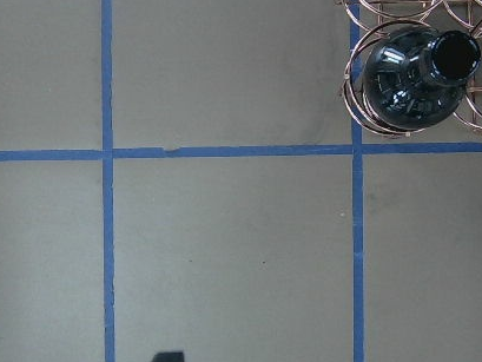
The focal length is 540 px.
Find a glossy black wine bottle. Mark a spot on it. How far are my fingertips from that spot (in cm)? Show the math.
Where the fingertips would meet: at (349, 359), depth ≈ 16.0 cm
Glossy black wine bottle: at (408, 84), depth ≈ 34.9 cm
Forward = object depth - fingertip depth = 34.9 - 16.0 = 18.9 cm
Right of the fingertips ≈ 5.1 cm
Down from the fingertips ≈ -10.5 cm
Straight-line distance = √(forward² + right² + down²) = √(18.9² + 5.1² + (-10.5)²) = 22.2 cm
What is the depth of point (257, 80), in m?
0.534
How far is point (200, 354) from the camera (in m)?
0.535
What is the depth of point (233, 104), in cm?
53.4
